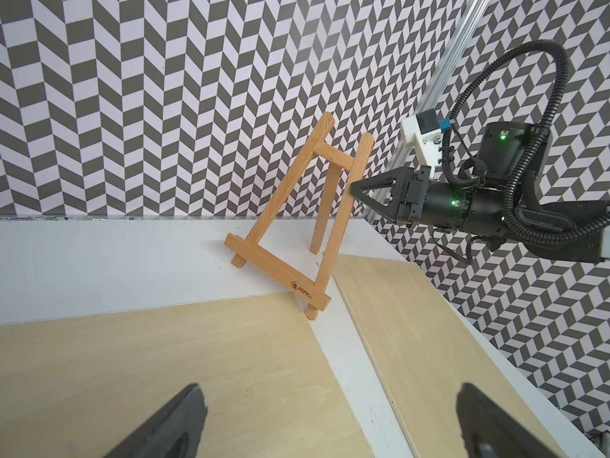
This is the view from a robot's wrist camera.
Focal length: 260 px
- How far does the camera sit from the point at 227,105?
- Around 46.1 cm.
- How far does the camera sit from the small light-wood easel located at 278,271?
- Around 39.0 cm.
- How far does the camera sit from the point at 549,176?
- Around 54.2 cm.
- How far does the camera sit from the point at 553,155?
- Around 53.5 cm.
